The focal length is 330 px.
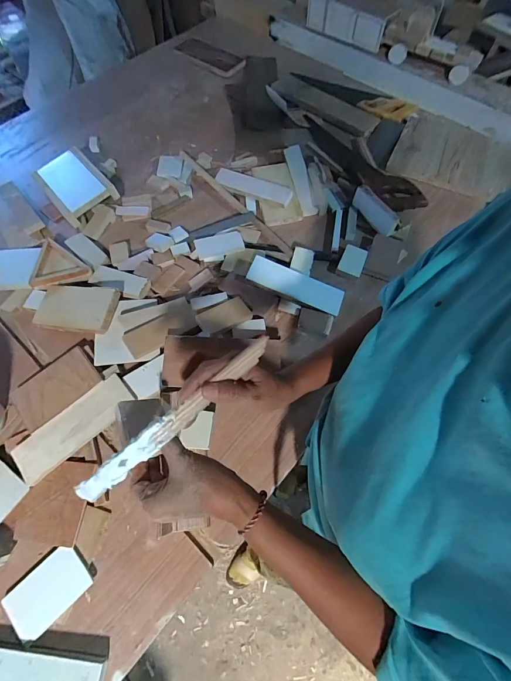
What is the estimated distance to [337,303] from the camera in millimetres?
671

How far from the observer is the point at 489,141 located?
89.6 cm

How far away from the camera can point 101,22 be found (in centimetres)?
197.3

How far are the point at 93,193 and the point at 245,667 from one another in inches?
56.14

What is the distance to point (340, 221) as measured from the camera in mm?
777

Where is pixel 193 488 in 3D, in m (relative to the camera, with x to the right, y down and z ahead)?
(-0.055, 0.131, 0.292)

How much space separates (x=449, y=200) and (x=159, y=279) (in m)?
0.718

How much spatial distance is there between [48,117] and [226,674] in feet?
5.923

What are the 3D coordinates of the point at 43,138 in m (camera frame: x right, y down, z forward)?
(-0.625, -0.594, 0.974)

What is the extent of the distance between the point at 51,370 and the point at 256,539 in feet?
1.692

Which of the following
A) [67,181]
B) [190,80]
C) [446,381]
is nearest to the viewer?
[446,381]

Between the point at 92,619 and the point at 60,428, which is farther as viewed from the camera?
the point at 60,428

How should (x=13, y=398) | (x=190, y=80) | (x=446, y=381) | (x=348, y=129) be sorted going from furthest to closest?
(x=190, y=80) > (x=348, y=129) > (x=13, y=398) > (x=446, y=381)

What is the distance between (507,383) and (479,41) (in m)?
1.405

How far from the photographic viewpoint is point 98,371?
60.9cm

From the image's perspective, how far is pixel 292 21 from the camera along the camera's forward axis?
1.140 m

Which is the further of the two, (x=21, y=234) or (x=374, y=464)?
(x=21, y=234)

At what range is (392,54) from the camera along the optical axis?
3.131 feet

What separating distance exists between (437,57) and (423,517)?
1190 mm

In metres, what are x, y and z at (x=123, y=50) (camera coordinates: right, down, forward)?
(-0.851, -1.867, 2.131)

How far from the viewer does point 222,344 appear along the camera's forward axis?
607 millimetres

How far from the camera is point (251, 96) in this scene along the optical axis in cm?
94.2
